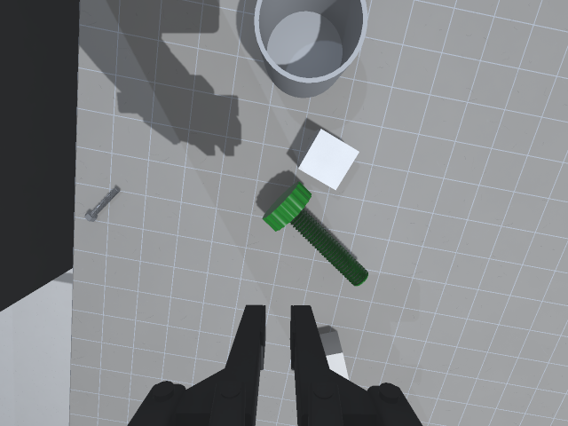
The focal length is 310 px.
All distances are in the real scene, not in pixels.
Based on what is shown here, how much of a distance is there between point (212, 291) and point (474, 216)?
0.278m

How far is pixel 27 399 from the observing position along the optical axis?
1.342 meters

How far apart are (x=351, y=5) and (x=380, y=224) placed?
0.190 m

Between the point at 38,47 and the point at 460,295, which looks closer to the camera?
the point at 460,295

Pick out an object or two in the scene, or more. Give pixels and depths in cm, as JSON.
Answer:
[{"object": "mug", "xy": [309, 42], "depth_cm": 26.7}, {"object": "cube", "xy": [327, 159], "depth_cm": 25.8}, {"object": "bolt", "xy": [312, 232], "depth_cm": 27.9}]

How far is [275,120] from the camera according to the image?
287 mm

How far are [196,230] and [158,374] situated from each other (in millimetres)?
183

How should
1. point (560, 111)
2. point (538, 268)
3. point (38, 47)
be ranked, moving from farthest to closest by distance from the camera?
point (38, 47), point (538, 268), point (560, 111)

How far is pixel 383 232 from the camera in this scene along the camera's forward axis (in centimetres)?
31.1

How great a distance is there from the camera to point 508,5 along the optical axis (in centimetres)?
26.3

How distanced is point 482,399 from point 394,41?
40.1cm

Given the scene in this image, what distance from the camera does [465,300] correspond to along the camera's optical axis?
1.077 feet

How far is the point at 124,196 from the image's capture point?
0.306m

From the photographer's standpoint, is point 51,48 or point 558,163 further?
point 51,48

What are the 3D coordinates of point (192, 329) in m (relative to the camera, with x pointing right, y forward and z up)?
(-0.101, 0.341, -0.129)

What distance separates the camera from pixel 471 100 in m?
0.281

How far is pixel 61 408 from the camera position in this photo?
53.19 inches

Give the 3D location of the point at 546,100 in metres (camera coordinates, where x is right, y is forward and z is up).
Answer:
(0.238, 0.280, 0.102)
